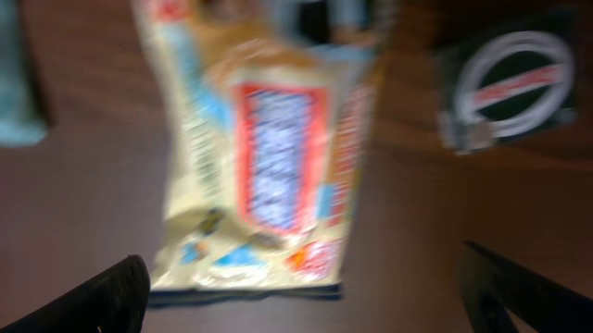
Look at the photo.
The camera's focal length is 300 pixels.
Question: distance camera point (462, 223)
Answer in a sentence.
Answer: From where the picture was taken, point (462, 223) is about 220 millimeters away.

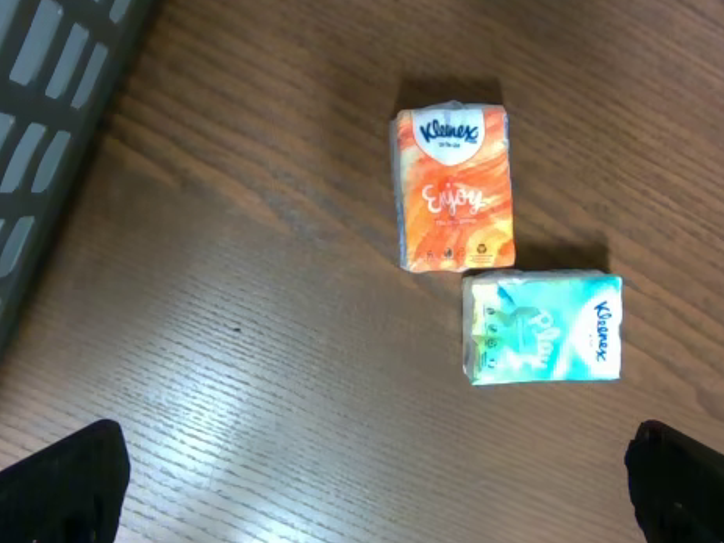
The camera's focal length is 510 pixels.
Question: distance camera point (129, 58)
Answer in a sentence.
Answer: From where the picture was taken, point (129, 58) is about 244 millimeters away.

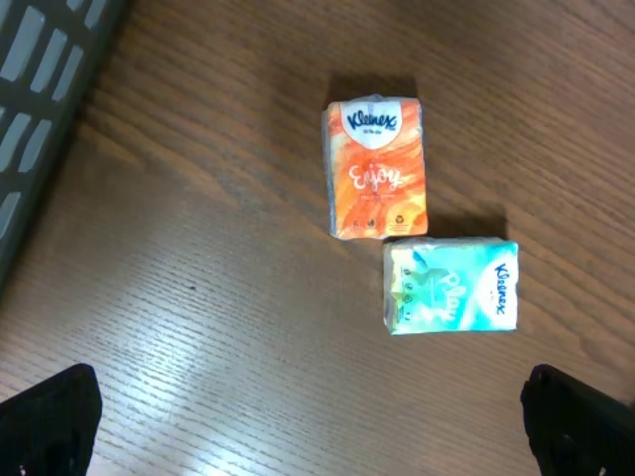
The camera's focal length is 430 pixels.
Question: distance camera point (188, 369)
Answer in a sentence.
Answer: From where the picture was taken, point (188, 369) is about 260 millimeters away.

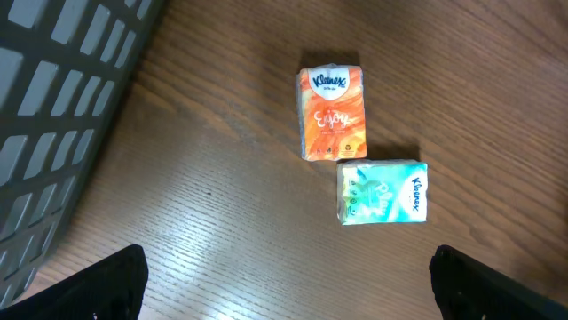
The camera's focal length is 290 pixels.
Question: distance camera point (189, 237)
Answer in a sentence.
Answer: From where the picture was taken, point (189, 237) is about 260 millimeters away.

